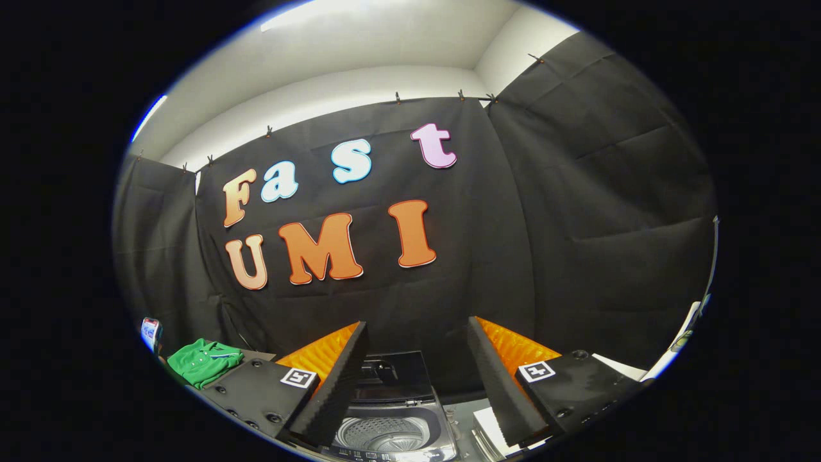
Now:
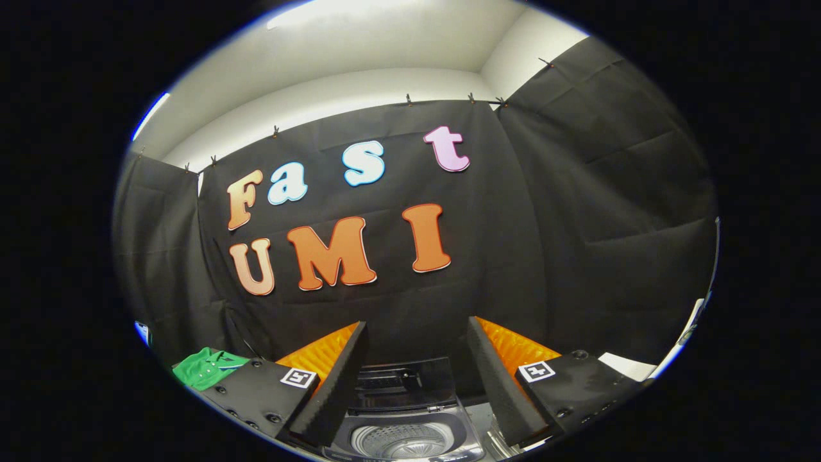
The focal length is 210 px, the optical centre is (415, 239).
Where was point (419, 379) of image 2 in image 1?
[395, 372]
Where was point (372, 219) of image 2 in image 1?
[359, 215]
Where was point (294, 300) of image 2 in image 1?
[286, 294]
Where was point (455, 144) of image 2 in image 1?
[442, 140]
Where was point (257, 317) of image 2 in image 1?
[252, 311]
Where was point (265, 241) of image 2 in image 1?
[258, 237]
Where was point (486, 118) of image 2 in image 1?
[475, 115]
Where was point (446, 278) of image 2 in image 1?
[432, 273]
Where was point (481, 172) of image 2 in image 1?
[468, 168]
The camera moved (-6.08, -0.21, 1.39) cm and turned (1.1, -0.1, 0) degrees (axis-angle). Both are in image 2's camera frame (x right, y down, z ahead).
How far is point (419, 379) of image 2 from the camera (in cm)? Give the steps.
Same point in image 1: (395, 372)
Lens distortion: too large to triangulate
Depth by eye ≈ 43.2 cm
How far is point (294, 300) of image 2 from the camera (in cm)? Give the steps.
Same point in image 1: (286, 294)
Lens distortion: too large to triangulate
Depth by eye ≈ 86.0 cm
